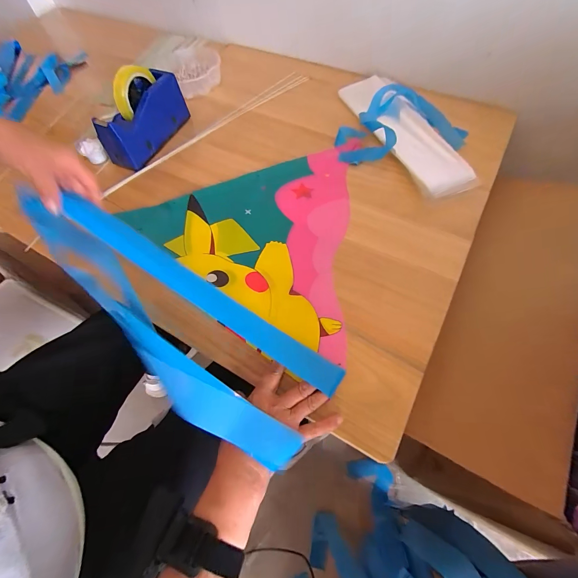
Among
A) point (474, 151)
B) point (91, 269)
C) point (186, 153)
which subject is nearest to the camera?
point (91, 269)

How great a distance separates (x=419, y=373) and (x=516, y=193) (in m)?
0.52

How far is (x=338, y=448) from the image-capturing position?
81.0 cm

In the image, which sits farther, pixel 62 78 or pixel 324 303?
pixel 62 78

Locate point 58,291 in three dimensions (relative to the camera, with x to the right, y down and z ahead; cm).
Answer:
(-77.3, 0.7, 97.2)

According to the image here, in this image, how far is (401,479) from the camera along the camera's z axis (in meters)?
0.77

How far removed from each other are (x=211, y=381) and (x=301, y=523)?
64.4 cm

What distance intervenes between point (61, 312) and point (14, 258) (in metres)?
0.33

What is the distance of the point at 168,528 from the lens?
273 mm

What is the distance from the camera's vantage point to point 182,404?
309 millimetres

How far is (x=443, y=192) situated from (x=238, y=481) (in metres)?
0.55

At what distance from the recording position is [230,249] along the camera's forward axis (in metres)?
0.50

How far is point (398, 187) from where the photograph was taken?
0.55 meters

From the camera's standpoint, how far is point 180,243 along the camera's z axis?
19.83 inches

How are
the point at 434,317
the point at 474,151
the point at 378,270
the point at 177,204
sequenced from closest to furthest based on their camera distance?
the point at 434,317, the point at 378,270, the point at 177,204, the point at 474,151

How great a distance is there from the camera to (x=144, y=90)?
589 millimetres

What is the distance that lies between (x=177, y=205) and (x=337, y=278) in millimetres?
331

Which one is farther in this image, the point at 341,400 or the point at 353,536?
the point at 353,536

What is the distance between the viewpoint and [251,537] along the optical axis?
2.360ft

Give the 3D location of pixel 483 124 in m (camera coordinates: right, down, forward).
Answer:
(0.454, -0.383, 0.674)

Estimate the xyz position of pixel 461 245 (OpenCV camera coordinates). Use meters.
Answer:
(0.287, -0.073, 0.483)

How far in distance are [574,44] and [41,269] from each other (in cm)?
144.3
